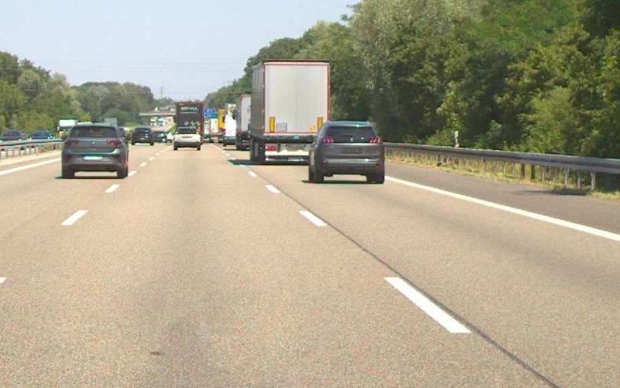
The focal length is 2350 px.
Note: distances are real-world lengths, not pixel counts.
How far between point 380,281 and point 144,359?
296 inches

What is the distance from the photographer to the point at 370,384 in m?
13.7

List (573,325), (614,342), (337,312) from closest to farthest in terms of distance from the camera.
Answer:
1. (614,342)
2. (573,325)
3. (337,312)

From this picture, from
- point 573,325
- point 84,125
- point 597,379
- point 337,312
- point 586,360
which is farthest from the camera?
point 84,125

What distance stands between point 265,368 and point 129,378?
992mm

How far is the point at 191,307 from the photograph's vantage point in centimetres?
1909

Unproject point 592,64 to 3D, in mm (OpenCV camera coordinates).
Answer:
(9505, -4358, 79625)

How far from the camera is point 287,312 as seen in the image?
739 inches

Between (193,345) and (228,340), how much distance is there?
361 mm

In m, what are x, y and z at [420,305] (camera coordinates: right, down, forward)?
(0.91, 0.92, 19.63)

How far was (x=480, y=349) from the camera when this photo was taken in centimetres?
1583

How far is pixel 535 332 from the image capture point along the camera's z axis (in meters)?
17.1

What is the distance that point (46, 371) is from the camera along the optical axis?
46.7ft

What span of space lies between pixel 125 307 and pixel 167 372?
492 cm

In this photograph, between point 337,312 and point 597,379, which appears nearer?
point 597,379

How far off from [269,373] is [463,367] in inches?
49.4

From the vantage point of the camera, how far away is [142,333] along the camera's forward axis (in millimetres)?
16813

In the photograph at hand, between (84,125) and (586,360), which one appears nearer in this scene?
(586,360)

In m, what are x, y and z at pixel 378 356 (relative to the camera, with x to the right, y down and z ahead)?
(0.45, 1.06, 15.42)

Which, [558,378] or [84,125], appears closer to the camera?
[558,378]

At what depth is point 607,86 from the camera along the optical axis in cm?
8037

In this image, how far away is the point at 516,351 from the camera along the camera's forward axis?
15.8 metres

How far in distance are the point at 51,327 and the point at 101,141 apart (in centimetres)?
4608
